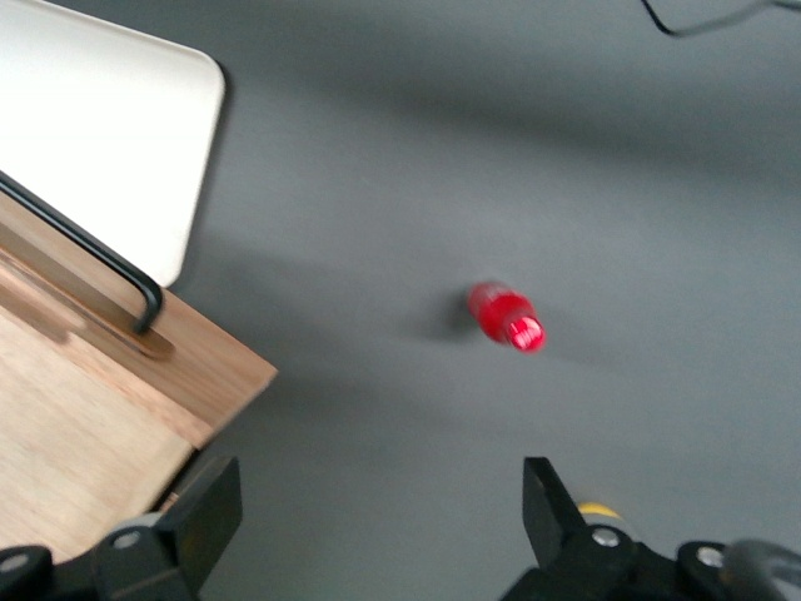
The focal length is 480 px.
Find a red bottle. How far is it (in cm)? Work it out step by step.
Pixel: (505, 313)
Edge pixels: (489, 336), (526, 299)
Span in the image = √((526 - 489)² + (336 - 299)²) = 52 px
Actual span ≈ 4.8 cm
Distance = focal length × actual span / span in the image = 480 × 4.8 / 52 = 44.3 cm
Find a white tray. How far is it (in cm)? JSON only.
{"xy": [109, 107], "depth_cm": 53.1}
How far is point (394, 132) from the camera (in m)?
0.55
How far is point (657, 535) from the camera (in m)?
0.62
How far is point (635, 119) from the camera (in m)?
0.55
